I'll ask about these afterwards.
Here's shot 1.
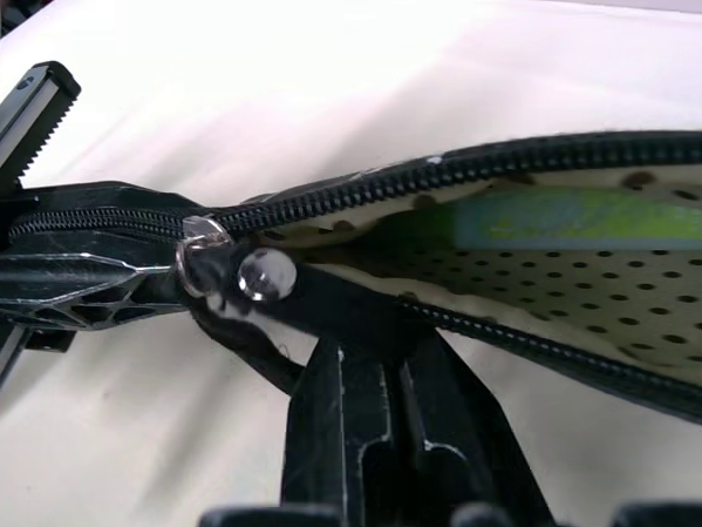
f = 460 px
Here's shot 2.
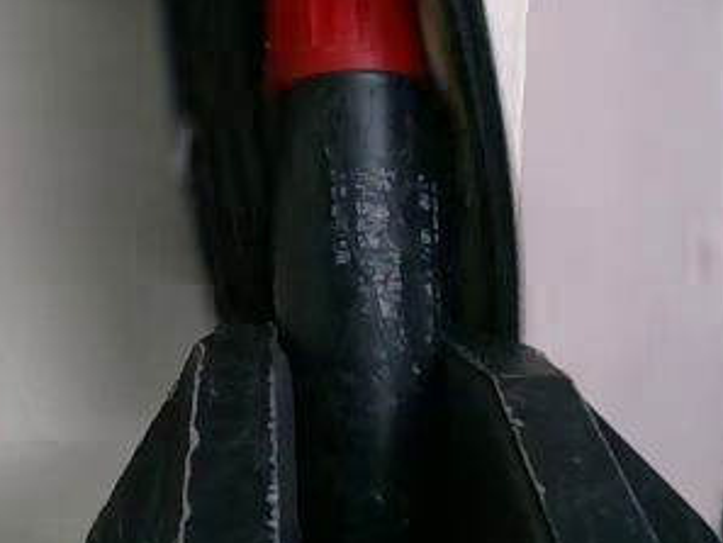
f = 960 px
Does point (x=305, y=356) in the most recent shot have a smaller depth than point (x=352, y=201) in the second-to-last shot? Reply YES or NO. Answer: NO
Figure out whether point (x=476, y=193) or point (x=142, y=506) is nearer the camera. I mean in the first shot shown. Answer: point (x=476, y=193)
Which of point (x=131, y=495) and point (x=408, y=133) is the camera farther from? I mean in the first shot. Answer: point (x=408, y=133)
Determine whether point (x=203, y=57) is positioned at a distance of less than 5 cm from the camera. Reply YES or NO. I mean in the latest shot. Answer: NO
